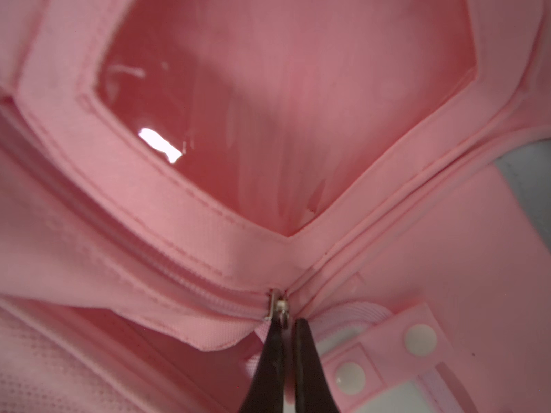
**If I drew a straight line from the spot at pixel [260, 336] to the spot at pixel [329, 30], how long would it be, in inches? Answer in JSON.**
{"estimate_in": 4.1}

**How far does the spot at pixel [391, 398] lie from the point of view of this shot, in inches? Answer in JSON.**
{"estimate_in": 3.7}

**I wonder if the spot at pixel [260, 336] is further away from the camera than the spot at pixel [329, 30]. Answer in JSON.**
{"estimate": true}

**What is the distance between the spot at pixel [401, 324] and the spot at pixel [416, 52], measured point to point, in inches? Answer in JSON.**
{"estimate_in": 3.8}

